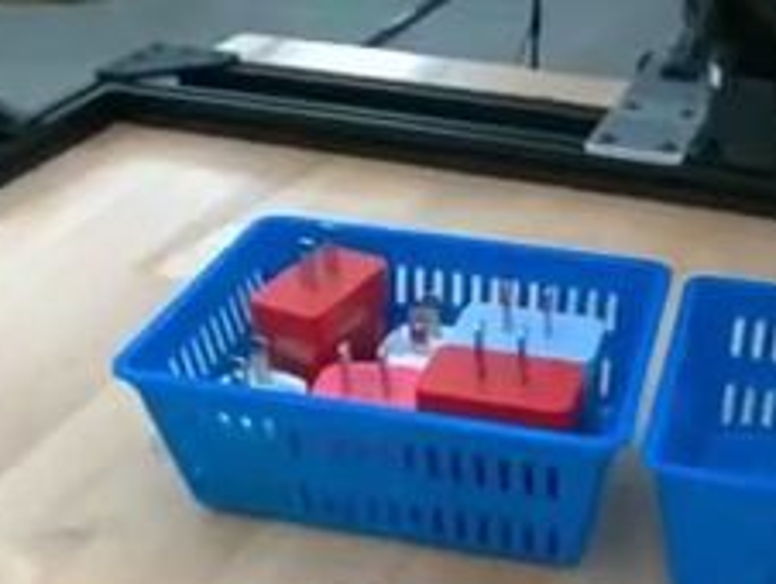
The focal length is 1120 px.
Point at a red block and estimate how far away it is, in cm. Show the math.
Location: (327, 307)
Opposite edges: (262, 339), (382, 286)
Size in pixels = √((382 − 262)² + (339 − 286)²) = 131 px
Physical size ≈ 4.4 cm
Distance = focal length × physical size / size in pixels = 1120 × 4.4 / 131 = 37.6 cm
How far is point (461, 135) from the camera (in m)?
0.583
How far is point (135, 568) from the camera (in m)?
0.334
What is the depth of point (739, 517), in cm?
29.3
